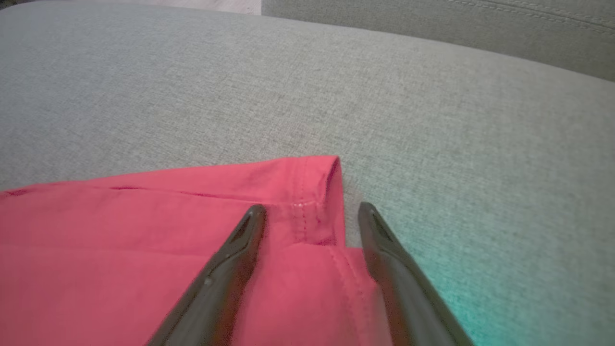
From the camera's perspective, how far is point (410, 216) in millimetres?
96

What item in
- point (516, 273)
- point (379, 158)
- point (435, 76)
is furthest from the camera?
point (435, 76)

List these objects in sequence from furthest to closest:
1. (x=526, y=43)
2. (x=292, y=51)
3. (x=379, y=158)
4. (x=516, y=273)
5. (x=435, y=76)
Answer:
(x=526, y=43) > (x=292, y=51) > (x=435, y=76) > (x=379, y=158) > (x=516, y=273)

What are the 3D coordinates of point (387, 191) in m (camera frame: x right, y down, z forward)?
(0.034, 0.000, 0.102)

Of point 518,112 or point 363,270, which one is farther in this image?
point 518,112

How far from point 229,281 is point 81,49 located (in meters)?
0.26

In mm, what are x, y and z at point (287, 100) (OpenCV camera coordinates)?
(-11, -52, 133)

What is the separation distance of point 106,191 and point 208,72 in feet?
0.31

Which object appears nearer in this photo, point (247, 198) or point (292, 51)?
point (247, 198)

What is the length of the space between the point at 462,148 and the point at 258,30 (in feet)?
0.54

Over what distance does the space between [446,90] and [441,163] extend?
0.05 metres

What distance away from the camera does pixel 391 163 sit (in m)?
0.11

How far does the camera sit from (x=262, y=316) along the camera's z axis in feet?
0.25

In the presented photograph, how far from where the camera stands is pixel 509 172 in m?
0.10

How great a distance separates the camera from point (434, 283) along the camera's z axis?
0.08m

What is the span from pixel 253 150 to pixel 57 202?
9.8 centimetres

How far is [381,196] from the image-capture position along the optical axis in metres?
0.10

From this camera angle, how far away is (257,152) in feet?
0.39

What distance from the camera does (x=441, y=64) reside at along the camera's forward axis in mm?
139

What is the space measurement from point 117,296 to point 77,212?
0.05 m

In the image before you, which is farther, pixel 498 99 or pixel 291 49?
pixel 291 49

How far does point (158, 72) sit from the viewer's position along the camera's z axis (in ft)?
0.53

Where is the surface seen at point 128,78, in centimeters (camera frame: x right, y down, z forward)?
(-12.7, -8.0, 16.3)
